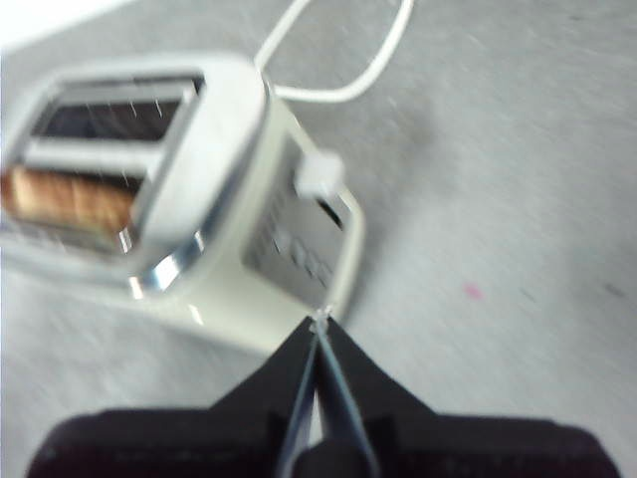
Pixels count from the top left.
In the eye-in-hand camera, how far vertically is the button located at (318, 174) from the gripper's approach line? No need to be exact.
up by 14 mm

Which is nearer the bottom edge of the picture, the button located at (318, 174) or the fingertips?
the fingertips

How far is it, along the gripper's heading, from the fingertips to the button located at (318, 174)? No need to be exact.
approximately 136 mm

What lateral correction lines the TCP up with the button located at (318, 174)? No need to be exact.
left by 4 mm

